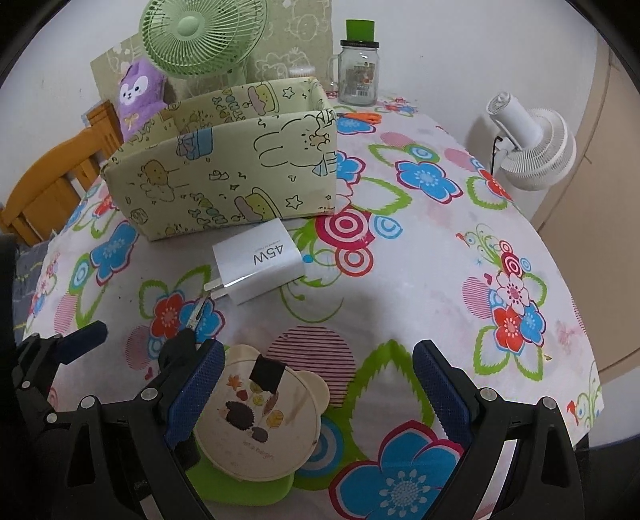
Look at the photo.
(1) Which one is closer to the lens, the yellow box at (223, 176) or the surface at (443, 193), in this image? Write "NOT_FOUND" for anything that's not in the picture.
Solution: the yellow box at (223, 176)
(2) Need the closer of the surface at (254, 74) and the surface at (131, 137) to the camera.
Solution: the surface at (131, 137)
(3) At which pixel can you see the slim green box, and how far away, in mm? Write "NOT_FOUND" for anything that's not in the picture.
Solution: NOT_FOUND
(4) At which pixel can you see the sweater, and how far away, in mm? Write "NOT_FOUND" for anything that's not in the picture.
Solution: NOT_FOUND
(5) What distance separates the floral tablecloth at (440, 256) from the camera? Write "NOT_FOUND" for anything that's not in the picture.
Solution: 187 millimeters
